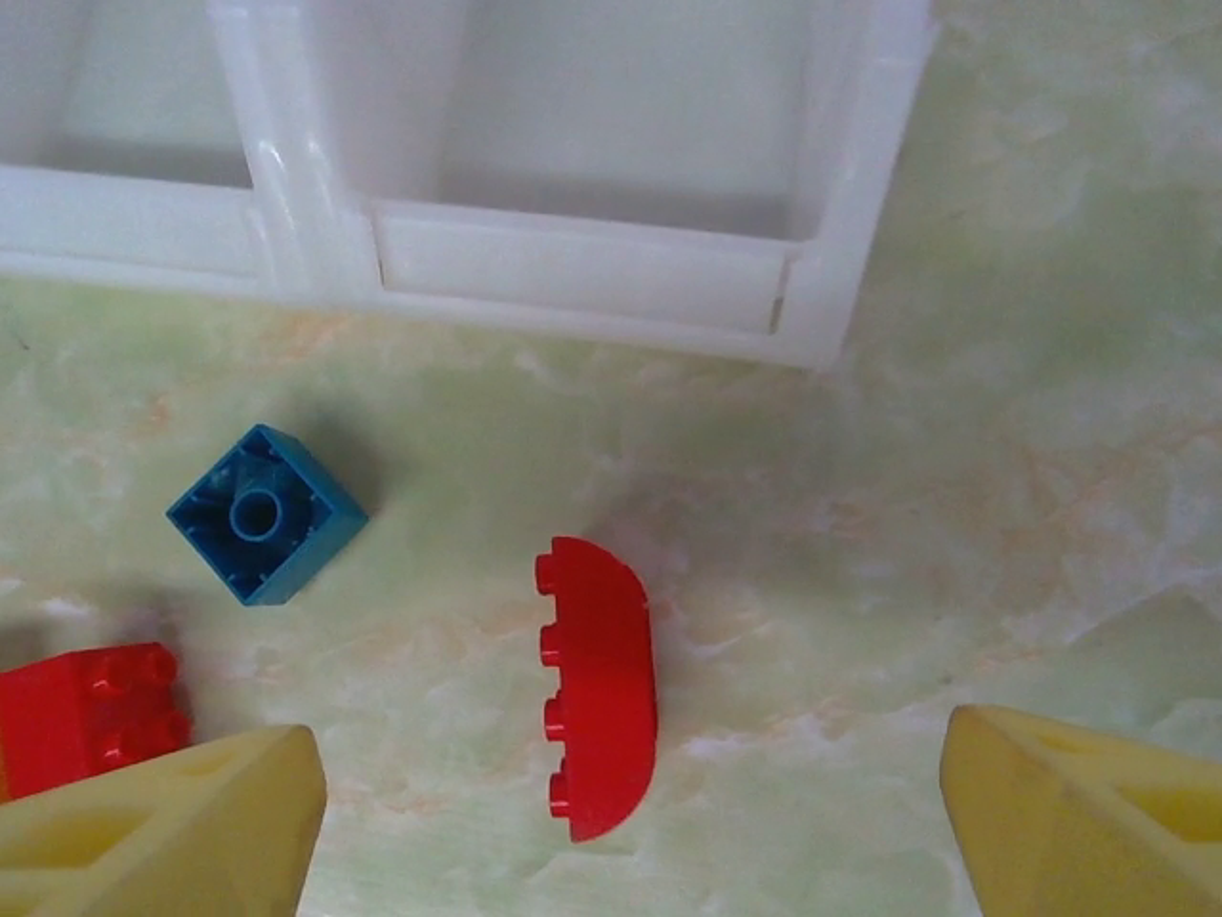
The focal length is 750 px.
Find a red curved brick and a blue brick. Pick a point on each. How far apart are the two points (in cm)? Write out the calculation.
Red curved brick: at (600, 690), depth ≈ 15.8 cm
Blue brick: at (266, 514), depth ≈ 18.6 cm
Offset across the image ≈ 9.2 cm
Depth offset = 18.6 - 15.8 = 2.8 cm
Straight-line distance = sqrt(offset across the image^2 + depth offset^2) = sqrt(9.2^2 + 2.8^2) = 9.6 cm
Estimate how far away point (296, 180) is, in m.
0.16
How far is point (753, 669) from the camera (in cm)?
18.6
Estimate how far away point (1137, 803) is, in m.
0.07
